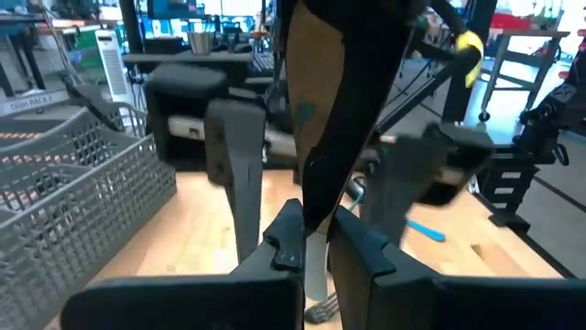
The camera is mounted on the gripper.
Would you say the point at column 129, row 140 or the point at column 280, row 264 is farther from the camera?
the point at column 129, row 140

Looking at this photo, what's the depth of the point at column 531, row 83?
approx. 330.3 cm

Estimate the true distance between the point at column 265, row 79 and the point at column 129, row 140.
approx. 70.9 cm

